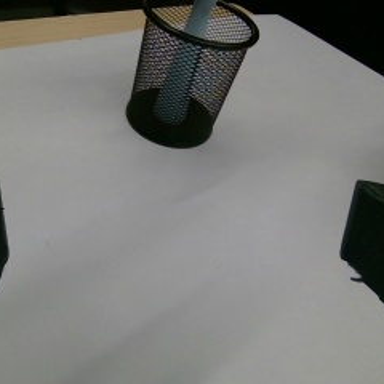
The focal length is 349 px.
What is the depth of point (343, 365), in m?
0.205
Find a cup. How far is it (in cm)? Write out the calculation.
Position in the image: (221, 72)
Opposite edges: (138, 65), (233, 80)
Span in pixels = sqrt((233 - 138)**2 + (80 - 65)**2) = 96 px
Real span ~ 7.5 cm
Depth = focal length * real span / span in pixels = 349 * 7.5 / 96 = 27.3 cm
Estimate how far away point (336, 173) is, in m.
0.332
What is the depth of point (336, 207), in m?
0.299
